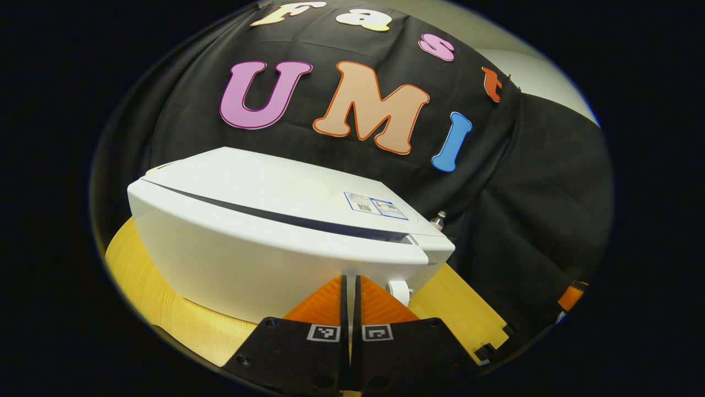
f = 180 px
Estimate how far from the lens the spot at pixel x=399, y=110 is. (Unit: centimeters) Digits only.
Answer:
48.2
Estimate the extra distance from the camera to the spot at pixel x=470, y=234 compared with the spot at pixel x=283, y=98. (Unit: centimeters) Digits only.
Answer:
36.4
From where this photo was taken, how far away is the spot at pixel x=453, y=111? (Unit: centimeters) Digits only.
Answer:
51.6
